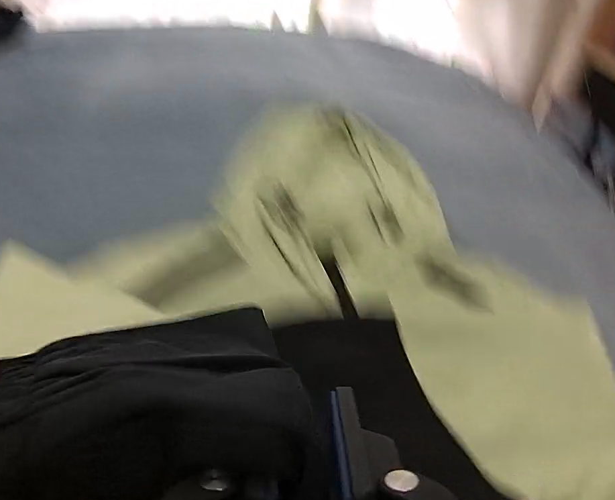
Which is at less depth: pixel (344,216) or pixel (108,488)? Answer in JSON. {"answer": "pixel (108,488)"}
Tell me how much more distant pixel (259,232) is than pixel (168,492). (in centimetres) No need to be exact. Answer in JSON. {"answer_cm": 29}
Need to know the nearer one: pixel (342,249) or pixel (467,496). Answer in JSON. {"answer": "pixel (467,496)"}
How far away from the viewer does pixel (541,390) sit? (in centimetres) No need to be exact. Answer in JSON. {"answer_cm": 30}
Using depth, how far is pixel (259,232) from pixel (541,390)? (in centimetres) No need to be exact. Answer in JSON. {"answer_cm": 29}
What distance is there between pixel (344,216) and pixel (108,488)? (in centimetres) No need to be exact. Answer in JSON. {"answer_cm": 35}
